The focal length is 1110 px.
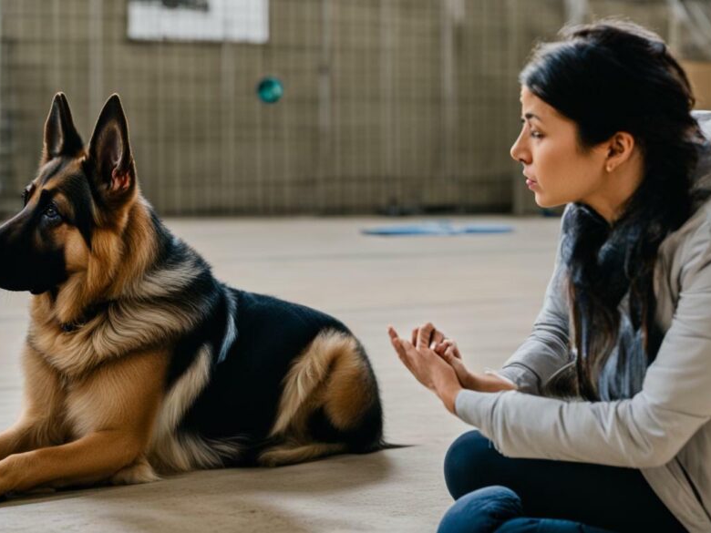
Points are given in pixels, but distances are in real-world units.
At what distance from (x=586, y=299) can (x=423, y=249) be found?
7.92 meters

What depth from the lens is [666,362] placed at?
5.95 ft

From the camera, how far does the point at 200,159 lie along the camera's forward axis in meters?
13.9

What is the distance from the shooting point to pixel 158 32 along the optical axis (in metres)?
13.6

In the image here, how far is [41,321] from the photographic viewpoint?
297 cm

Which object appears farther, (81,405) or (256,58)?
(256,58)

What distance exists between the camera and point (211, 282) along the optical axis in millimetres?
3124

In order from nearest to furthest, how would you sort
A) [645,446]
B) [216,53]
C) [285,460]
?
[645,446]
[285,460]
[216,53]

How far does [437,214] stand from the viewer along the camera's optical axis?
15.1 meters

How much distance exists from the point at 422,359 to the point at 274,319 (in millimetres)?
1127

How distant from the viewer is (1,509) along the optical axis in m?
2.59

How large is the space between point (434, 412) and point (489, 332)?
1725mm

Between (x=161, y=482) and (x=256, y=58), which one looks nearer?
(x=161, y=482)

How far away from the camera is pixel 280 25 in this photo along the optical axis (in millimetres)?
14222

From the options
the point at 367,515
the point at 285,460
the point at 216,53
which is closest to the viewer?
the point at 367,515

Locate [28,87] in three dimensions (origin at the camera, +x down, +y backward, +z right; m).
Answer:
(-2.13, -13.09, -3.88)

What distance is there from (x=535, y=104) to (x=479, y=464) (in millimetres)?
776

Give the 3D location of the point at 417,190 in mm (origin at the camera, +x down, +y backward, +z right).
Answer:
(-1030, -15144, 849)

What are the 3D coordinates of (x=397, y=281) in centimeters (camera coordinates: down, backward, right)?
(11, -756, 29)

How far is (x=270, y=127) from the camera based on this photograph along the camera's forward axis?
1427cm

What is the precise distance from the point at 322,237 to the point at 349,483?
8160 mm

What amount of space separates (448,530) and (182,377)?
40.8 inches

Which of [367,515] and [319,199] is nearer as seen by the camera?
[367,515]
